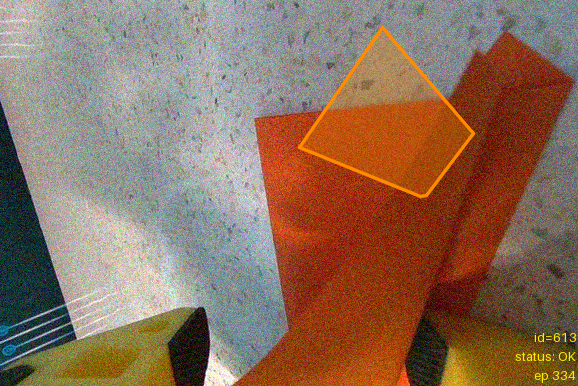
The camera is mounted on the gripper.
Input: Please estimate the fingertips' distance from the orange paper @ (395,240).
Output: About 3.6 centimeters
